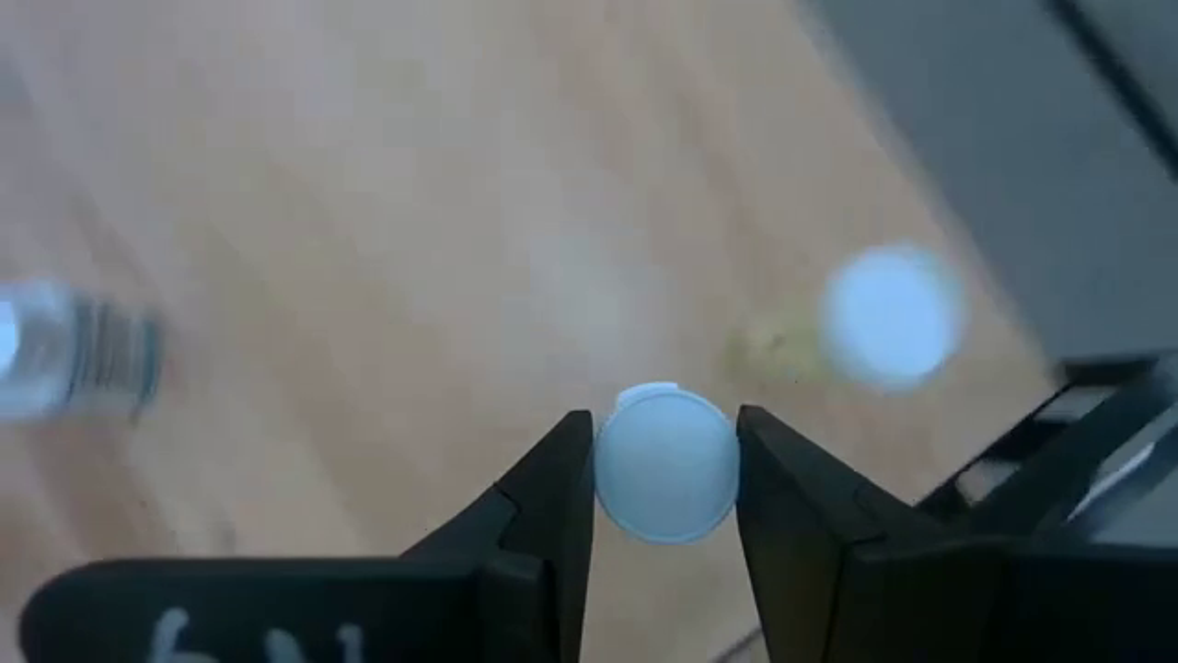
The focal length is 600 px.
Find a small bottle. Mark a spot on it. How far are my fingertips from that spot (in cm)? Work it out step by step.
Where the fingertips would meet: pixel (657, 440), depth ≈ 10.9 cm
Small bottle: pixel (80, 348), depth ≈ 23.5 cm
Forward = object depth - fingertip depth = 23.5 - 10.9 = 12.6 cm
Right of the fingertips ≈ -21.6 cm
Down from the fingertips ≈ -1.4 cm
Straight-line distance = sqrt(forward^2 + right^2 + down^2) = sqrt(12.6^2 + (-21.6)^2 + (-1.4)^2) = 25.0 cm
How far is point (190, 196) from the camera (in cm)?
30.7
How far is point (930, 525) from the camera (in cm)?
6.5
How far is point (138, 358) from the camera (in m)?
0.272
